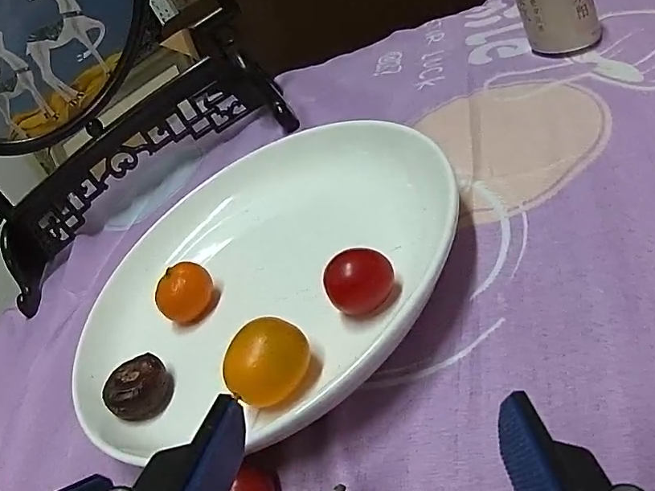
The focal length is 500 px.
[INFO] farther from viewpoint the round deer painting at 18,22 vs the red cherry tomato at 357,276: round deer painting
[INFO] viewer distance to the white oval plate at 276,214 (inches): 13.4
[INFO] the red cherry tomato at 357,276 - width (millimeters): 31
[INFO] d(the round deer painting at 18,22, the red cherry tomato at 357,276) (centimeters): 46.5
